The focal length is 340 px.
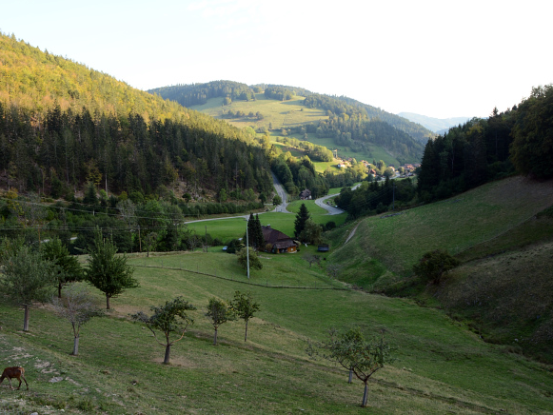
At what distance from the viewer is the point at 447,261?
45.5 metres

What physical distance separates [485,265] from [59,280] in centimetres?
5093

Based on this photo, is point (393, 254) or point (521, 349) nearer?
point (521, 349)

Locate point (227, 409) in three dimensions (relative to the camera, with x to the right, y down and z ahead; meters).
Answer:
(-2.29, 9.69, 16.44)

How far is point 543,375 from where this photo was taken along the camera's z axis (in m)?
25.8

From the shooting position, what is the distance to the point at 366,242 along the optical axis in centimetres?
7145

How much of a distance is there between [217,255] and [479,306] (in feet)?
146

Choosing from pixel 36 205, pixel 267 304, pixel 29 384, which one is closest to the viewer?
pixel 29 384

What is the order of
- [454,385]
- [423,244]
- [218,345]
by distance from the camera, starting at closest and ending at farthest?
[454,385]
[218,345]
[423,244]

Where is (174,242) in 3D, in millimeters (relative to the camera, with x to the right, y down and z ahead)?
(-23243, 8053, 79925)

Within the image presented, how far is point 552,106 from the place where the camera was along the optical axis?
59483 millimetres

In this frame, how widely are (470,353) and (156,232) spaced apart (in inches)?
2686

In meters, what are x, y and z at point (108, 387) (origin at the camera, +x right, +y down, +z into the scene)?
(-7.85, 8.51, 16.56)

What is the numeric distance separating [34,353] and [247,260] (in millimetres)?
37104

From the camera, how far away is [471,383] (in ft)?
81.5

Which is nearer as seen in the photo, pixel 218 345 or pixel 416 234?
pixel 218 345

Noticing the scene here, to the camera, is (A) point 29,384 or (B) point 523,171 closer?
(A) point 29,384

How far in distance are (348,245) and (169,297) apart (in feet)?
155

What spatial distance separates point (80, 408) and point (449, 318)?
3771 cm

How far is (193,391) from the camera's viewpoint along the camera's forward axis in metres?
18.4

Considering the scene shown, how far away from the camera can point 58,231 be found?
79578 mm

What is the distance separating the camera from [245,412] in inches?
644

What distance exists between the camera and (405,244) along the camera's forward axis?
6303 centimetres
